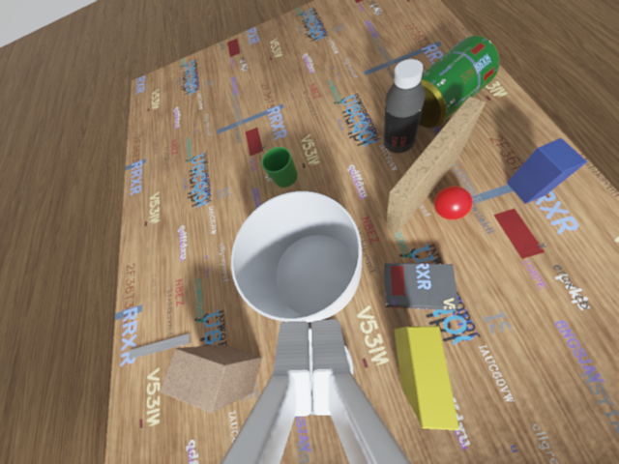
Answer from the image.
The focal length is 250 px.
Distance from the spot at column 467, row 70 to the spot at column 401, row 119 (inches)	4.4 inches
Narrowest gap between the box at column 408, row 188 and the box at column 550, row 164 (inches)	2.7 inches
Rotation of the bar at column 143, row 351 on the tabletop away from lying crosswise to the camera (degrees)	13°
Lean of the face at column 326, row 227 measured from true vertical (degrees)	7°
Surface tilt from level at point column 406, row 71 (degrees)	0°
